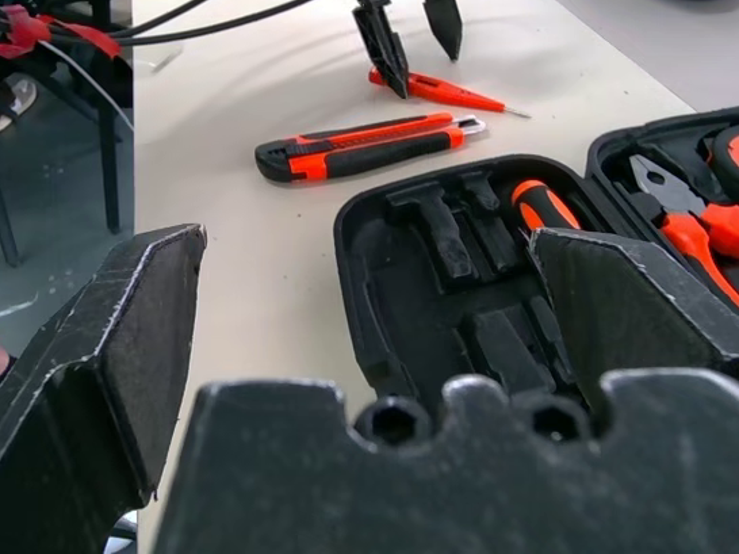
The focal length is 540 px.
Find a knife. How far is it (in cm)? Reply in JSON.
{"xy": [368, 148], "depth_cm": 35.0}
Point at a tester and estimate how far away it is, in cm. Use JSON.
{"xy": [443, 90], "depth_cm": 39.5}
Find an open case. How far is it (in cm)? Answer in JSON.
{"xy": [477, 298], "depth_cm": 27.0}
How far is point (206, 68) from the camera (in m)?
0.47
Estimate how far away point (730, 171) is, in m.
0.28
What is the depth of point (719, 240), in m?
0.26
